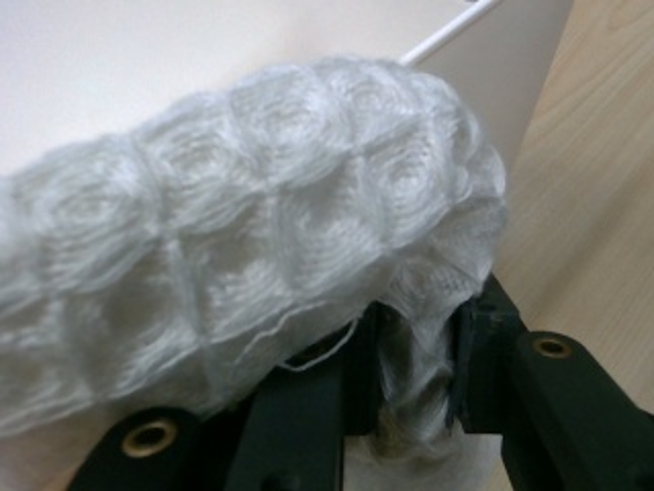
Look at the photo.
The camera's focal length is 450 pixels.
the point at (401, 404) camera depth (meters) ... 0.081
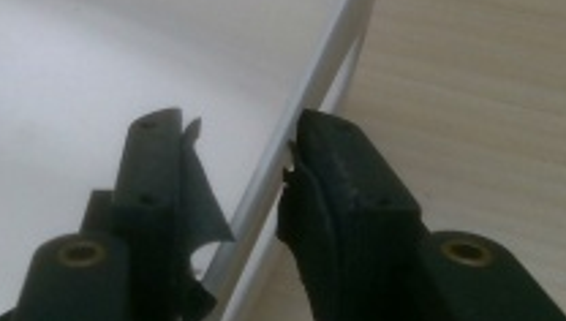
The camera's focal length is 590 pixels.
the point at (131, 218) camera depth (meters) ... 0.073
